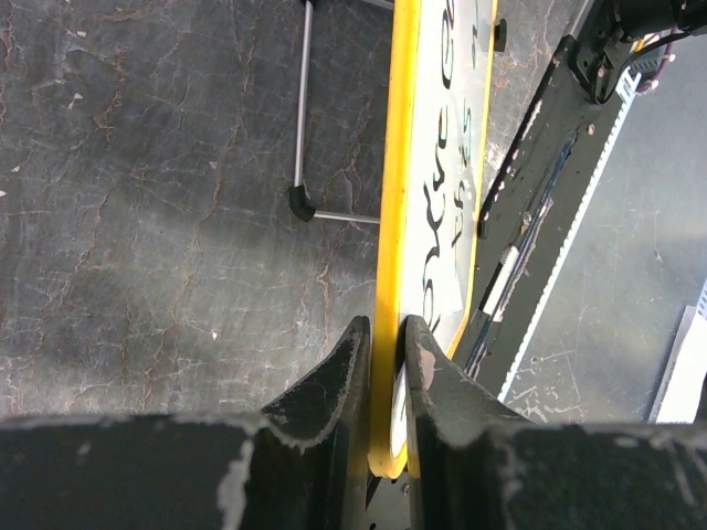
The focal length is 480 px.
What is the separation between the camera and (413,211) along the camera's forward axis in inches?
5.05

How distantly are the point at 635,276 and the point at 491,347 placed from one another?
0.261 metres

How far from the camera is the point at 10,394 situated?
0.856 ft

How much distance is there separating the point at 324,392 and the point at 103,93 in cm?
24.4

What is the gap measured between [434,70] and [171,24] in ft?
0.654

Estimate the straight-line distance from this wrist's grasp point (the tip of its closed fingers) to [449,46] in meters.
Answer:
0.097

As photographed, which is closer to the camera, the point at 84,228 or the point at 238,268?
the point at 84,228

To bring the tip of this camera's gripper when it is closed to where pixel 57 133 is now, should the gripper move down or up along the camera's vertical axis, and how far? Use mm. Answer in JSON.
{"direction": "up", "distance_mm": 87}

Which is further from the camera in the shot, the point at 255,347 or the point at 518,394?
the point at 518,394

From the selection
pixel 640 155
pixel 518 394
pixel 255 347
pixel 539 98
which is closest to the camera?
pixel 255 347

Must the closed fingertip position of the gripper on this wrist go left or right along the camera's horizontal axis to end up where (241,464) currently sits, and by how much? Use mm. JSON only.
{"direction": "left", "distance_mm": 19}

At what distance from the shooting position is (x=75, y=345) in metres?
0.273

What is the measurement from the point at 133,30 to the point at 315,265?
6.82 inches

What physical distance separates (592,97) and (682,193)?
245mm

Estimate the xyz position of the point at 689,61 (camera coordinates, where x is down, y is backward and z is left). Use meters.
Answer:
(-0.260, -0.569, -0.427)

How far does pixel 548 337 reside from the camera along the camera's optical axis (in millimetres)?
489

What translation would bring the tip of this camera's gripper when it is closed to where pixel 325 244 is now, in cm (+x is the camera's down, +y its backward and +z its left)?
(-3.3, -19.3, 3.0)

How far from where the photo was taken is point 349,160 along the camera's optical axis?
343 millimetres

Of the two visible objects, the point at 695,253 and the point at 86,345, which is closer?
the point at 86,345

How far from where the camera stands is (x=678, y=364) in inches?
25.30

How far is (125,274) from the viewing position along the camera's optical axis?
28.0 centimetres

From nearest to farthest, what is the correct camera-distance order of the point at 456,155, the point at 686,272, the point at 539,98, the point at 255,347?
the point at 456,155 < the point at 255,347 < the point at 539,98 < the point at 686,272

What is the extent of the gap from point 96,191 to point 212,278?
79 millimetres

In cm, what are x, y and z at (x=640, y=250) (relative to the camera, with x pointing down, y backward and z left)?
(-1.9, -56.2, -35.5)

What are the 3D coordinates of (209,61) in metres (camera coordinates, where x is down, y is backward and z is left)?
(-0.120, -0.288, 0.084)

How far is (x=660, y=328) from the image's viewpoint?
616mm

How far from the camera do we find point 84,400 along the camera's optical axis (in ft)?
0.914
